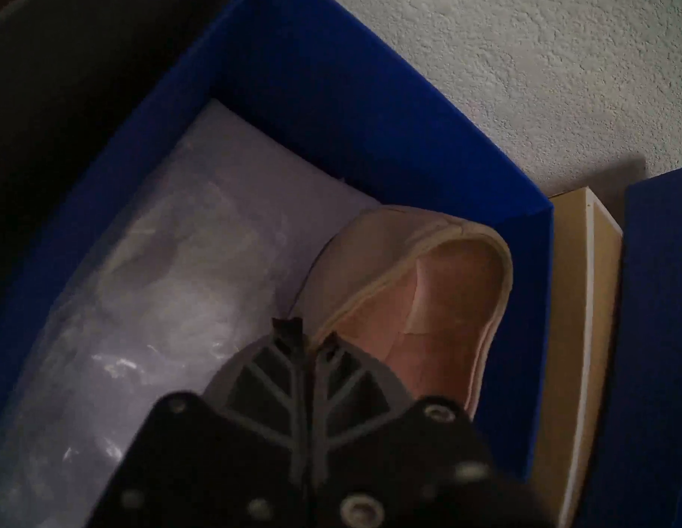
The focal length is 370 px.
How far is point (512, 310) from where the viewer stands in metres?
0.165

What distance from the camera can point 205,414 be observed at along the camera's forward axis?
7.6 centimetres

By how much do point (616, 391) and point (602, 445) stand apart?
24mm

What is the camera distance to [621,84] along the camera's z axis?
0.572ft

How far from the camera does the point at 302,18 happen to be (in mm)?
129

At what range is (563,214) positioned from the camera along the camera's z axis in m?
0.177

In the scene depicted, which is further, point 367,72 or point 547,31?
point 547,31

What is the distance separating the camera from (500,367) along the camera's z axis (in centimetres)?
15.4

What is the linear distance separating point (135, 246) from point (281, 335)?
0.085 meters

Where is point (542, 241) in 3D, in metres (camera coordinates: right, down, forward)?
(0.096, -0.010, 0.172)

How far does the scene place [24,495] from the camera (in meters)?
0.110

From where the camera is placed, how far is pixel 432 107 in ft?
0.492

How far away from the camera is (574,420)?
13.1 cm

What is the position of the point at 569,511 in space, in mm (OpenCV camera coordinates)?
(84, 91, 121)

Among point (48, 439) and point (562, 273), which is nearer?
point (48, 439)

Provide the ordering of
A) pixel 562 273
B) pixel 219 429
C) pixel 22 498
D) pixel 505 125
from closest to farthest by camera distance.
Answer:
pixel 219 429 < pixel 22 498 < pixel 562 273 < pixel 505 125

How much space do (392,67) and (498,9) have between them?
0.272 ft

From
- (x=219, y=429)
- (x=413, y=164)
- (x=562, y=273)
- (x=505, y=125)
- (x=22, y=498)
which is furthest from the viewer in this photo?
(x=505, y=125)

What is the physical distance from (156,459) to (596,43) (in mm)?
241

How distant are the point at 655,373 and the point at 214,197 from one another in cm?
20.8

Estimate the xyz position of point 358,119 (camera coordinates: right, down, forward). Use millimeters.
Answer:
(9, -68, 167)

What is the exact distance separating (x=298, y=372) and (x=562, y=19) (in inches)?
7.92

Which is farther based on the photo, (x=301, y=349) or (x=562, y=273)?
(x=562, y=273)
